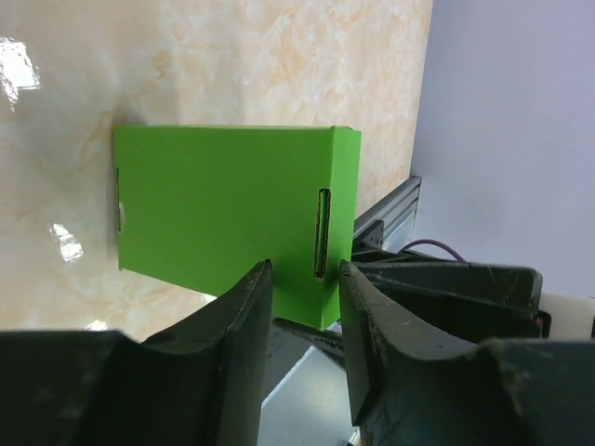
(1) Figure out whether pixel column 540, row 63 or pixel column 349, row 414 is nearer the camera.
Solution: pixel column 540, row 63
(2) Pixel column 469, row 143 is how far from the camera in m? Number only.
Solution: 0.664
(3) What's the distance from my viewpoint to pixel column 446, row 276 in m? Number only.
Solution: 0.190
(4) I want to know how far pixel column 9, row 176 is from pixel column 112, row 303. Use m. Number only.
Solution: 0.093
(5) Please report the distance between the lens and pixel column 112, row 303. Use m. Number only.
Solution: 0.220
